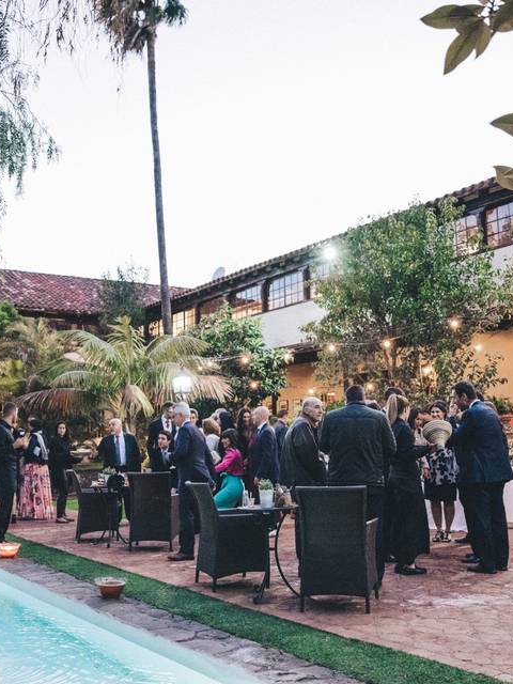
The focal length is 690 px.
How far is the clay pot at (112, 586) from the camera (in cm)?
585.9
